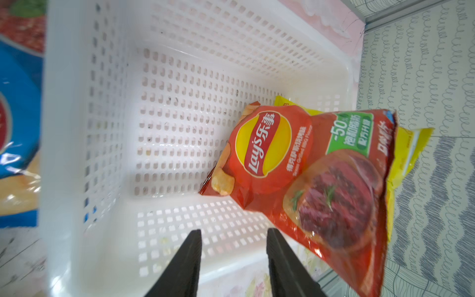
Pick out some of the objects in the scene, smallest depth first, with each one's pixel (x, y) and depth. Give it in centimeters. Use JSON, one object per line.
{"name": "red chip bag", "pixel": [320, 179], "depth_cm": 14.9}
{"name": "white plastic basket", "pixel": [142, 99], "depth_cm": 20.6}

